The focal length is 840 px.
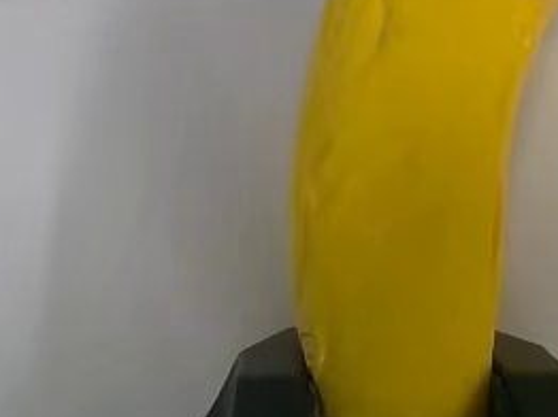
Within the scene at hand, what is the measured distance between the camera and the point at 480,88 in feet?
0.269

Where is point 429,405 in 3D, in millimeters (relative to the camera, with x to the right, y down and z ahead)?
(13, 17, 72)

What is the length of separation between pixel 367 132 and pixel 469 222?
13 mm

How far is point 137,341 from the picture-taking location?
112mm

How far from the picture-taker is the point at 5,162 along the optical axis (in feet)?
0.437

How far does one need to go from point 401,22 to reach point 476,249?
0.023 metres

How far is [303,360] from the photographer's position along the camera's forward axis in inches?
3.02

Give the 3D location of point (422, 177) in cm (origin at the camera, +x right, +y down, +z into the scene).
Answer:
(1.3, -0.3, 7.9)

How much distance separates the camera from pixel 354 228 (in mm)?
77

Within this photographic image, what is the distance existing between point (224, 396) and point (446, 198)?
2.7 cm

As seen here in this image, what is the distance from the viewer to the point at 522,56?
0.086 m

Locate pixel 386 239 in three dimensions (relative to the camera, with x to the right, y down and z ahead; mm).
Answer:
(10, 3, 77)

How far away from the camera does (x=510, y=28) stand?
0.085 m

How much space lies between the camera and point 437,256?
0.076 m

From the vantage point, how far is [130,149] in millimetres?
132
